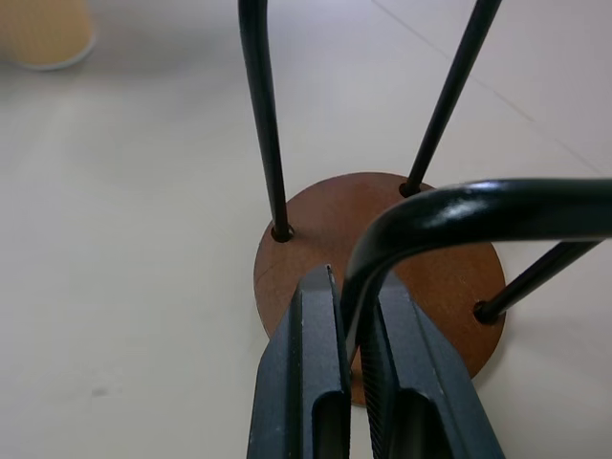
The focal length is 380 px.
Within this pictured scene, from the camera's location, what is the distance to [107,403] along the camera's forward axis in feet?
0.45

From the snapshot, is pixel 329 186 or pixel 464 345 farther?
pixel 329 186

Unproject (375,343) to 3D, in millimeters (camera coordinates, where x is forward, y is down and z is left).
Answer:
(70, 21, -14)

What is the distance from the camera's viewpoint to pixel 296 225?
170 mm

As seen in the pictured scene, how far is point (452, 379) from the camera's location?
0.203 feet

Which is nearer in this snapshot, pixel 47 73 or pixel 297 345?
pixel 297 345

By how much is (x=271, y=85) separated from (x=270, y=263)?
0.08m

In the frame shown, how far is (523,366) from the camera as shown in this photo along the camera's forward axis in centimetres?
14.2

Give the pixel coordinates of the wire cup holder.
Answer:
(382,259)

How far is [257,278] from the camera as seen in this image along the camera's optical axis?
0.16m

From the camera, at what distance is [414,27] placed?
25.5 cm

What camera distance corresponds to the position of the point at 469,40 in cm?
10.9

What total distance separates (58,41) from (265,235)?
7.52 inches

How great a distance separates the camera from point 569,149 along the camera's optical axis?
7.94 inches

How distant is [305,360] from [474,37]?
102 millimetres

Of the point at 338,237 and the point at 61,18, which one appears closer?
the point at 338,237

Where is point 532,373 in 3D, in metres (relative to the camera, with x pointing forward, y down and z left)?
(0.141, 0.054, -0.087)
